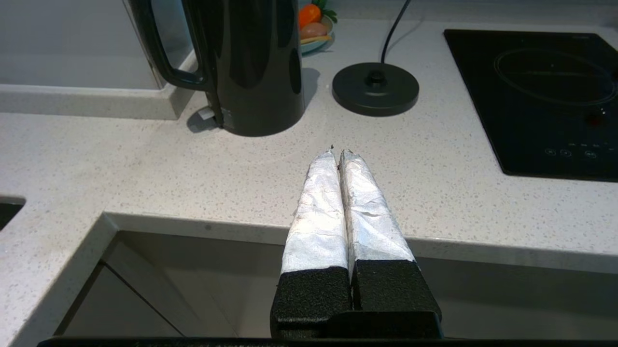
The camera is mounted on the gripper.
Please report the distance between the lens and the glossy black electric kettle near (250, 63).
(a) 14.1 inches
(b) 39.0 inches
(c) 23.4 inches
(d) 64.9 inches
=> a
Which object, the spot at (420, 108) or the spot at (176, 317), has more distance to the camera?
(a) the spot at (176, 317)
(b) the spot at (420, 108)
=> a
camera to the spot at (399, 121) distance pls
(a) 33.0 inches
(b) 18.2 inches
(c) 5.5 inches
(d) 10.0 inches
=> b
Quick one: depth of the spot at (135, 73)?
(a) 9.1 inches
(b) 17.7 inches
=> b
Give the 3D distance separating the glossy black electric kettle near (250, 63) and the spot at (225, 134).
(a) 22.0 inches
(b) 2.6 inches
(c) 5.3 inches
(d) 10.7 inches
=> c
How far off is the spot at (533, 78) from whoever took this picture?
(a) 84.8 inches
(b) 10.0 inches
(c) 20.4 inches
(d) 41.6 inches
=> c
